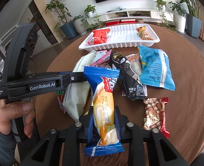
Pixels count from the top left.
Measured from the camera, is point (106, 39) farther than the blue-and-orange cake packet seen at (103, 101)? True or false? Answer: True.
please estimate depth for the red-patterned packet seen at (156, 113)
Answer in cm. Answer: About 10.6 centimeters.
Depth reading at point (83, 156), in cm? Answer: About 10.4 centimeters.
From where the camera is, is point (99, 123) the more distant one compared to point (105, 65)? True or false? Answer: False.
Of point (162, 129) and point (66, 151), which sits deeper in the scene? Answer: Point (162, 129).
